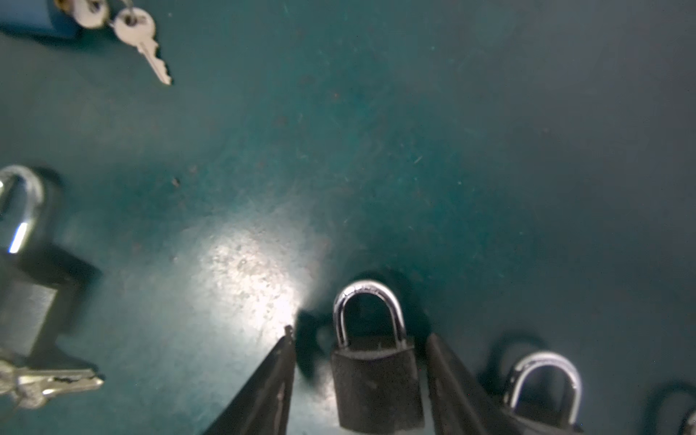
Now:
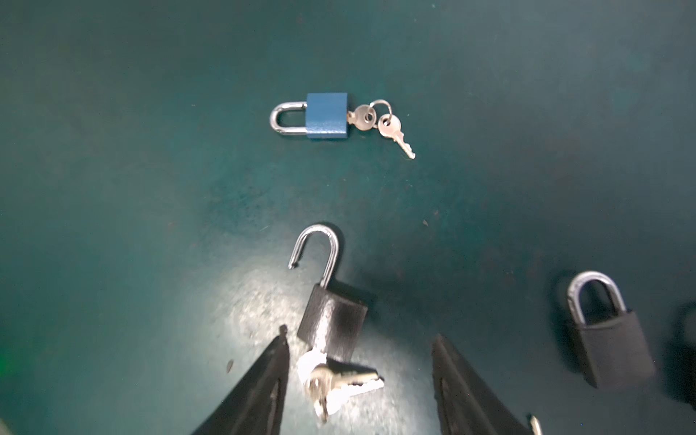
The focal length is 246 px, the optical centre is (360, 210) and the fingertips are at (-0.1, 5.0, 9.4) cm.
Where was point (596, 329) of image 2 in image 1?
[347, 358]
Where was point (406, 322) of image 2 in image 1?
[137, 311]
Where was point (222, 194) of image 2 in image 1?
out of view
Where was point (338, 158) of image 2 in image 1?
[61, 70]
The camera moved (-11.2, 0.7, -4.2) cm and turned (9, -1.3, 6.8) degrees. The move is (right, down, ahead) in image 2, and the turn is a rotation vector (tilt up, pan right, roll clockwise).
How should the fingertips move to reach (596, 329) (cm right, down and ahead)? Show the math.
Same point in image 1: (347, 358)
Lens distortion: small
Without the rotation = (347, 358) rotated by (-9, 1.3, -6.8) degrees = (374, 417)
Shift in x = 374 - 596 = -222 px
Pixels from centre = 374 - 360 = 14 px
Depth = (focal length × move right - pixels from centre × move ahead) / shift = (246 × (-11.2) - 14 × (-4.2)) / (-222) = (-2755.2 - (-58.8)) / (-222) = -2696.4 / (-222) = 12.1 cm
Right of the camera ≈ 11.6 cm
Down from the camera ≈ 5.6 cm
From the fingertips = (right, down, depth) - fingertips = (11.6, 5.6, 12.1) - (-0.1, 5.0, 9.4) = (11.7, 0.6, 2.7) cm
Between the fingers? no
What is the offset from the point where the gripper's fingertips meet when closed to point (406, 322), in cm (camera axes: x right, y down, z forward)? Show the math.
Same point in image 1: (137, 311)
Lens distortion: small
Without the rotation = (137, 311) rotated by (-9, 1.3, -6.8) degrees = (144, 385)
Shift in x = 144 - 406 = -262 px
Pixels from centre = 144 - 360 = -216 px
Depth = (focal length × move right - pixels from centre × move ahead) / shift = (246 × (-11.2) - (-216) × (-4.2)) / (-262) = (-2755.2 - 907.2) / (-262) = -3662.4 / (-262) = 14.0 cm
Right of the camera ≈ 2.6 cm
Down from the camera ≈ 6.0 cm
From the fingertips = (right, down, depth) - fingertips = (2.6, 6.0, 14.0) - (-0.1, 5.0, 9.4) = (2.7, 1.0, 4.6) cm
Between the fingers? no
